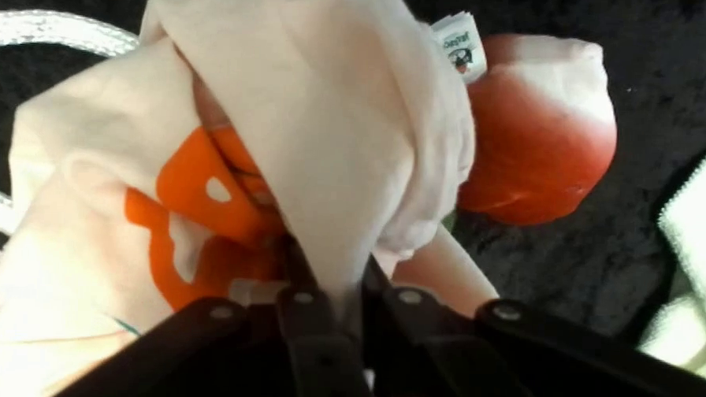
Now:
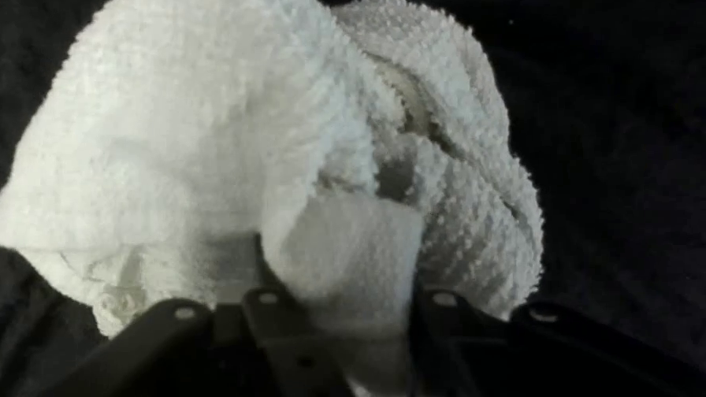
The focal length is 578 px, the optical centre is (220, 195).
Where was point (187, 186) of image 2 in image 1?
out of view
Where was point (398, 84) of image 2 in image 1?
out of view
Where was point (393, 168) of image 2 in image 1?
out of view
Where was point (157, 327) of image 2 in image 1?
on the gripper
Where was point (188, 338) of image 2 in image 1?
on the gripper
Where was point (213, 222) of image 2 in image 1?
out of view
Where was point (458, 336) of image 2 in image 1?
on the gripper
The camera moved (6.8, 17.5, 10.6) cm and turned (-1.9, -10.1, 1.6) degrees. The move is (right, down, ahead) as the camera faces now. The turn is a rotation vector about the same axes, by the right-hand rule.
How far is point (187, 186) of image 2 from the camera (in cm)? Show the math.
Same point in image 1: out of view, so can't triangulate
Depth by eye ≈ 13.9 cm
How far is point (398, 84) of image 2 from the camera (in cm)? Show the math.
Same point in image 1: out of view, so can't triangulate
Depth by eye ≈ 13.7 cm
